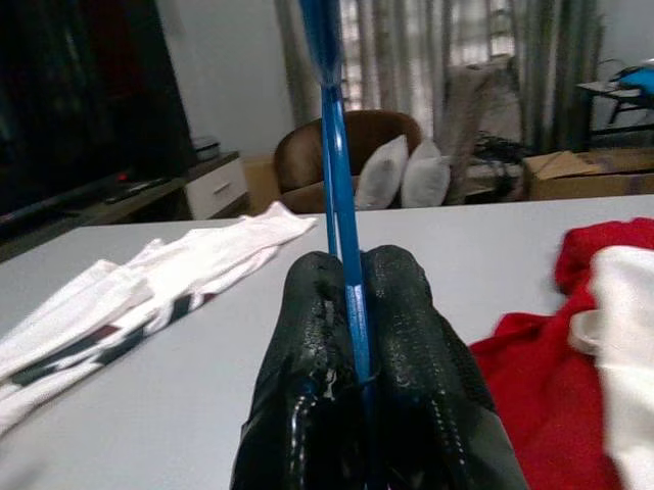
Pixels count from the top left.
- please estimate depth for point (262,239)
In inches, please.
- 25.8 inches
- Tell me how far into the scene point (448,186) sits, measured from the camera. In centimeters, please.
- 132.1 centimeters
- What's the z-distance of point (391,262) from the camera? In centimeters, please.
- 8.7 centimeters
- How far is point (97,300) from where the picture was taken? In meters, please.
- 0.486 meters
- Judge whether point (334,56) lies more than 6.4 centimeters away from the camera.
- Yes
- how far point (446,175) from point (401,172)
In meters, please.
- 0.147 meters
